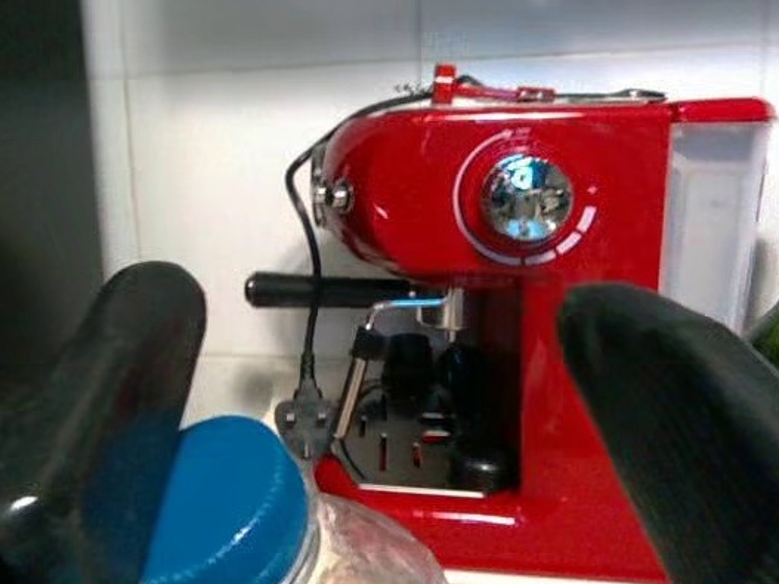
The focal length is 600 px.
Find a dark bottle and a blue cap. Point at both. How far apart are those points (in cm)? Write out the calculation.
Dark bottle: pixel (772, 334), depth ≈ 43.3 cm
Blue cap: pixel (229, 532), depth ≈ 7.4 cm
Offset in the image plane ≈ 33.5 cm
Depth offset = 43.3 - 7.4 = 35.9 cm
Total distance = √(offset in the image plane² + depth offset²) = √(33.5² + 35.9²) = 49.1 cm
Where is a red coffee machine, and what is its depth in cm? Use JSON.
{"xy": [492, 197], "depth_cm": 30.8}
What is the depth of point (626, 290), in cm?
9.2
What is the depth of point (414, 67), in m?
0.529
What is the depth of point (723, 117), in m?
0.306
